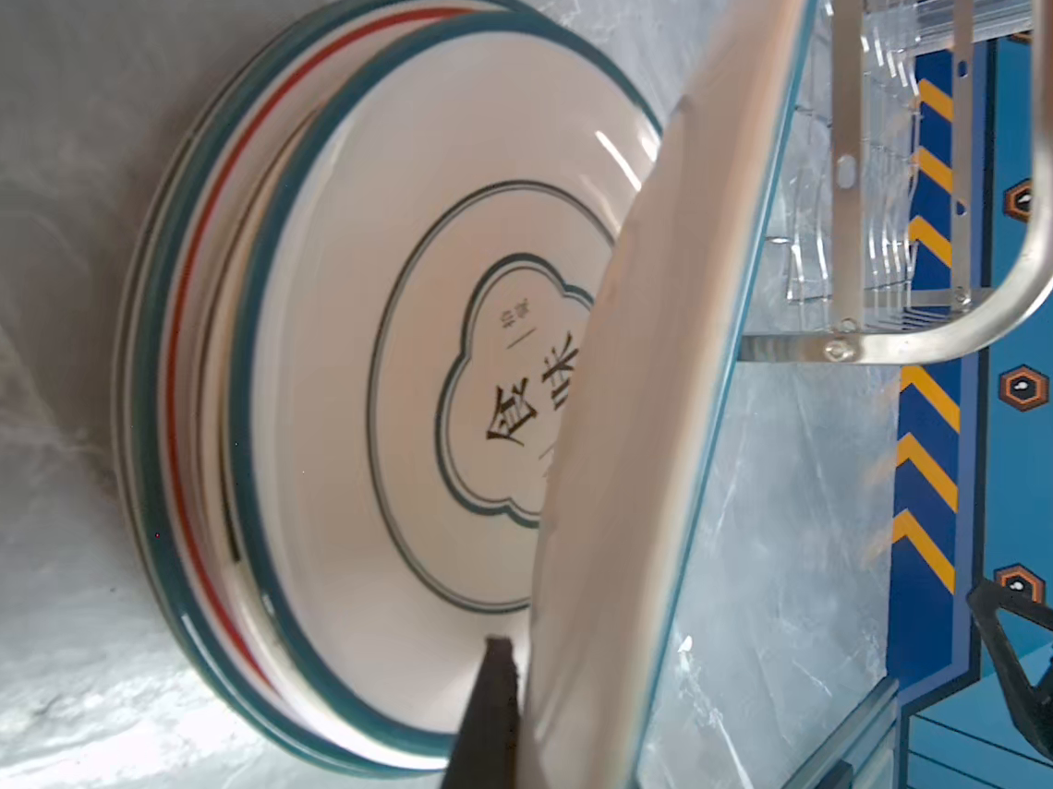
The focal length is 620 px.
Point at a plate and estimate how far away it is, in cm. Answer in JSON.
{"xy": [441, 223], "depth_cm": 15.8}
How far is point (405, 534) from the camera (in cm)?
15.1
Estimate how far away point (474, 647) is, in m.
0.164
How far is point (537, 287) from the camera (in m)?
0.187
